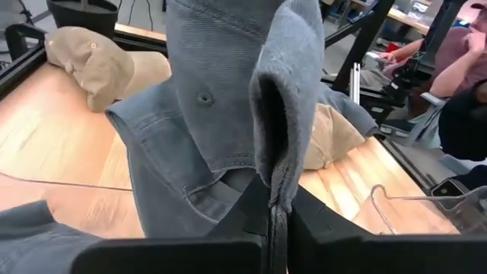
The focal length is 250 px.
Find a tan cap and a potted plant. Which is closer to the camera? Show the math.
Tan cap: at (114, 72), depth ≈ 39.0 cm
Potted plant: at (92, 14), depth ≈ 45.6 cm
Comparison: 39.0 < 45.6
Closer: tan cap
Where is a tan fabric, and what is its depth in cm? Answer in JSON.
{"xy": [335, 136], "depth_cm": 44.9}
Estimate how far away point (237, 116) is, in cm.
12.8
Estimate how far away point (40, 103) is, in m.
0.367
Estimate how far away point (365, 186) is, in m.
0.444
